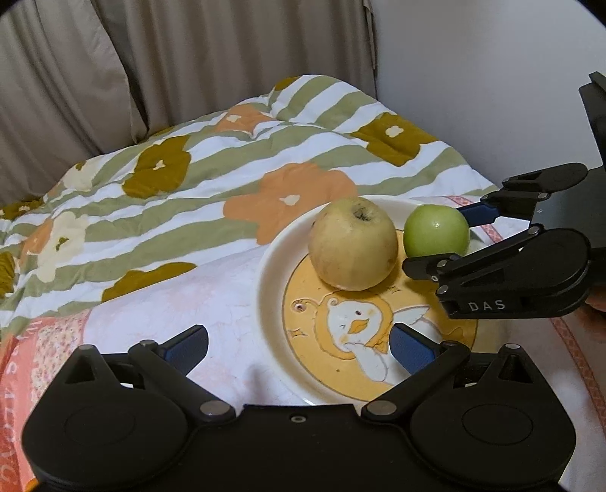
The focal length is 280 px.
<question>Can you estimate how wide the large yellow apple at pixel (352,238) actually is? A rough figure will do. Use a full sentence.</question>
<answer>From the image, the width of the large yellow apple at pixel (352,238) is estimated at 7 cm.</answer>
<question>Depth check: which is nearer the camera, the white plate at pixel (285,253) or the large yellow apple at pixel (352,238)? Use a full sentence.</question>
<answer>Of the two, the white plate at pixel (285,253) and the large yellow apple at pixel (352,238), the one nearest the camera is the large yellow apple.</answer>
